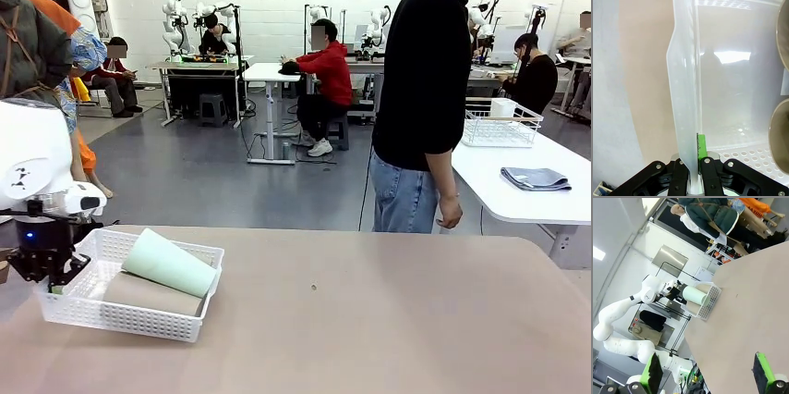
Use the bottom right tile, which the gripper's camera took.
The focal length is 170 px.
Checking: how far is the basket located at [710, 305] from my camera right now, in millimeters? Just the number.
917
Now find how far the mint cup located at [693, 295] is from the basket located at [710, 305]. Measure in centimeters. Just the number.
11
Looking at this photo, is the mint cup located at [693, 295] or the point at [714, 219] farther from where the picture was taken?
point at [714, 219]
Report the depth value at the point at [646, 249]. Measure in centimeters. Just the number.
404
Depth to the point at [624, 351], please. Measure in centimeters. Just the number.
101
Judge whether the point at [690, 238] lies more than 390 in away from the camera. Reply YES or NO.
NO
